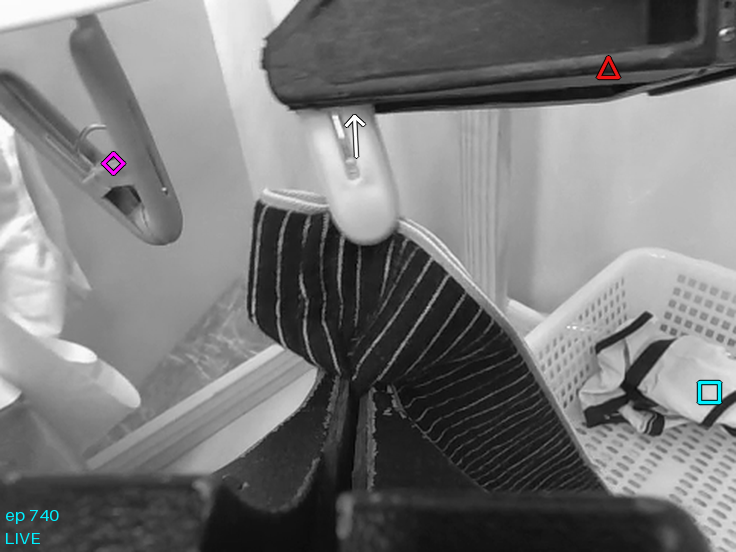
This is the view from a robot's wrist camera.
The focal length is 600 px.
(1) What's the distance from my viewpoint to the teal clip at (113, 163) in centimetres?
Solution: Approx. 16.0 cm
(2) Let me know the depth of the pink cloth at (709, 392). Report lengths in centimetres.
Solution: Approx. 51.2 cm
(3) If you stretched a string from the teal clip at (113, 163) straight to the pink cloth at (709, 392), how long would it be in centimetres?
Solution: Approx. 52.7 cm
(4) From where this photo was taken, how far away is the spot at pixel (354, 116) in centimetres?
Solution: Approx. 12.2 cm
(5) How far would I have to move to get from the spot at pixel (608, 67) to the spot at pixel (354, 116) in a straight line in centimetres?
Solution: Approx. 4.9 cm
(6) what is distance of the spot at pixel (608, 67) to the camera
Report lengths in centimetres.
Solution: Approx. 10.7 cm
